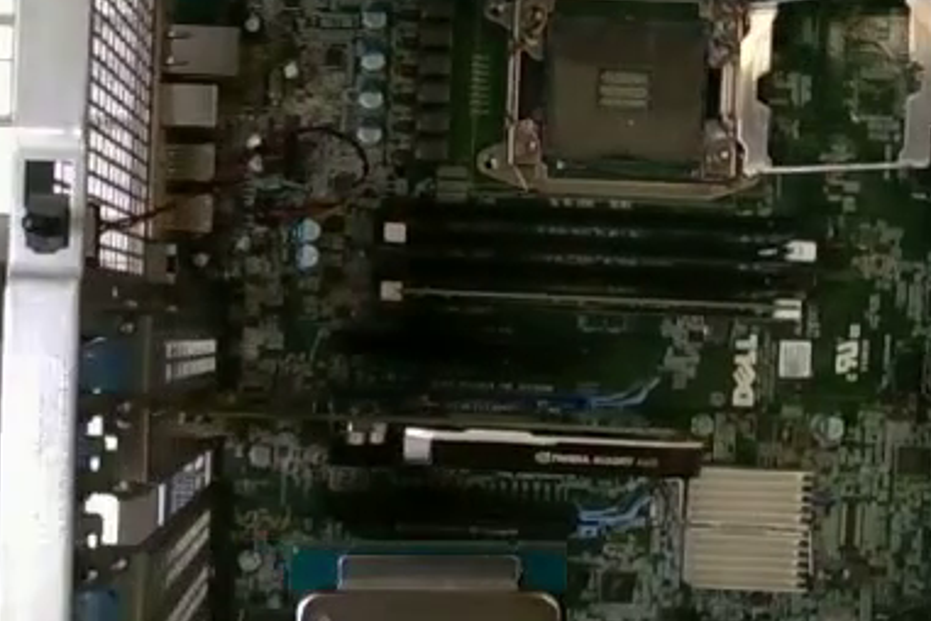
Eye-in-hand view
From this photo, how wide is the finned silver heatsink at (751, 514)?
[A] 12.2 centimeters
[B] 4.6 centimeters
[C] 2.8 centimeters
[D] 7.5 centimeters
[B] 4.6 centimeters
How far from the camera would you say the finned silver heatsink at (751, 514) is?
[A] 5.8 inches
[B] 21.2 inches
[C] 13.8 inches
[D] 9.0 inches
[C] 13.8 inches
